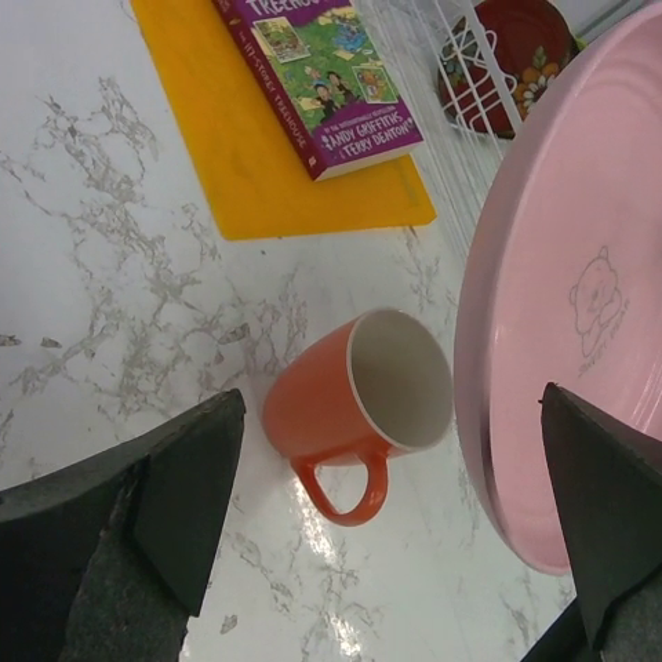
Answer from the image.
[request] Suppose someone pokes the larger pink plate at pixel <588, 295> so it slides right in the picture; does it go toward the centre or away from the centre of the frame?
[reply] away from the centre
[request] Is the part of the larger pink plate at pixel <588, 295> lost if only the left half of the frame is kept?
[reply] yes
